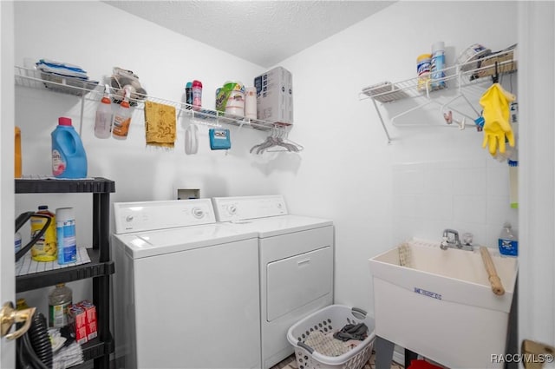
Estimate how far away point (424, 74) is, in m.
1.54
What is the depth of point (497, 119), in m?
1.09
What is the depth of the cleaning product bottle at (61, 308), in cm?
131.0
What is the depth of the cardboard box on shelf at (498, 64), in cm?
129.1
